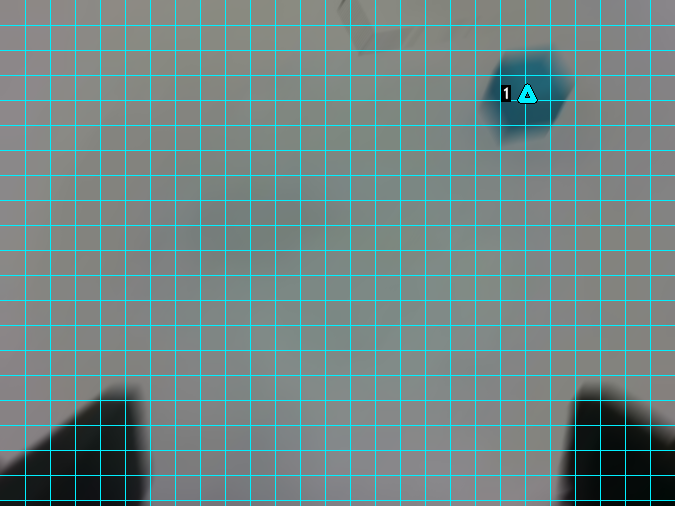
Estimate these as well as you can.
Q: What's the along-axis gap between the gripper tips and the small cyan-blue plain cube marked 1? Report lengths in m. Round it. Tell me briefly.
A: Roughly 0.34 m ahead of the tips.
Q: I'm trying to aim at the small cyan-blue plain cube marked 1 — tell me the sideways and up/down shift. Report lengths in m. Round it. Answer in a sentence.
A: Move 0.12 m to the right and 0.01 m up to align with the small cyan-blue plain cube marked 1.
